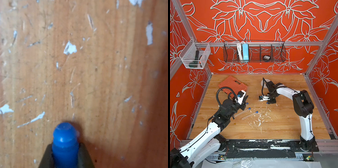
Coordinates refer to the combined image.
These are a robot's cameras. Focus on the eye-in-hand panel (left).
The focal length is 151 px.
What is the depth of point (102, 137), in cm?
9.8
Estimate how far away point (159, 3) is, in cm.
8.0
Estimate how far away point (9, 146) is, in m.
0.099
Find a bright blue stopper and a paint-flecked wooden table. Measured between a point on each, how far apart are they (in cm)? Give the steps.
Bright blue stopper: pixel (65, 148), depth ≈ 8.3 cm
Paint-flecked wooden table: pixel (111, 51), depth ≈ 8.5 cm
Gap across the image ≈ 5.6 cm
Depth gap = 8.5 − 8.3 = 0.2 cm
Total distance = √(gap across the image² + depth gap²) = √(5.6² + 0.2²) = 5.6 cm
